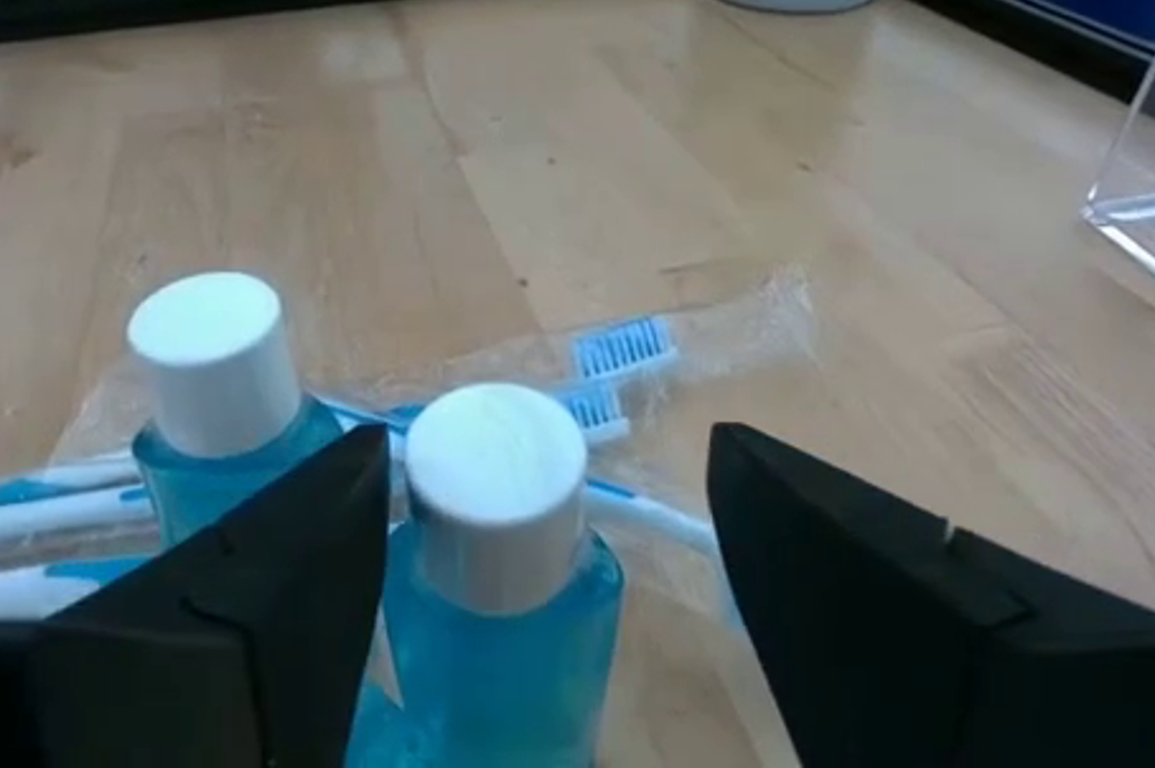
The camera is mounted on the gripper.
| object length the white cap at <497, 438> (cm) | 2.9 |
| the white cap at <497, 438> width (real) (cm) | 2.0 |
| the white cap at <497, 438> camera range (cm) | 10.3 |
